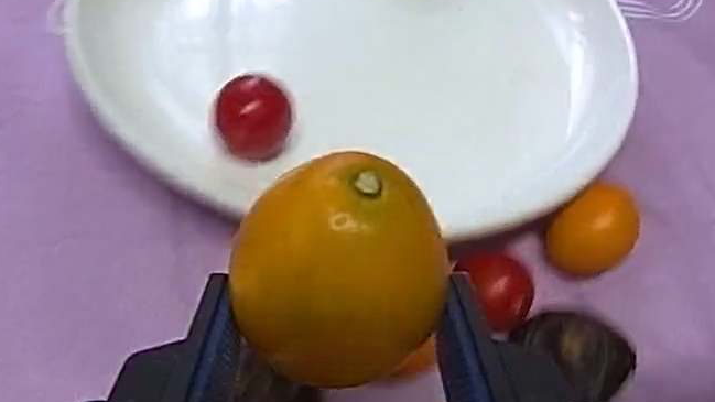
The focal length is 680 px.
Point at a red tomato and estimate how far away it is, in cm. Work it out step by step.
Pixel: (250, 111)
Edge pixels: (252, 75), (252, 160)
Size in pixels = 160 - 75 = 85 px
True size ≈ 3.2 cm
Distance from the camera = focal length · true size / size in pixels = 680 · 3.2 / 85 = 25.6 cm
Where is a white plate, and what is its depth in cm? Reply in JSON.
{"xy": [484, 62], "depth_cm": 31.8}
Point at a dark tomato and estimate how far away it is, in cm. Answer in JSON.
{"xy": [501, 280], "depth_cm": 22.1}
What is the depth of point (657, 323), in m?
0.242
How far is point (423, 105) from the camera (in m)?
0.296
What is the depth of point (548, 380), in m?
0.090
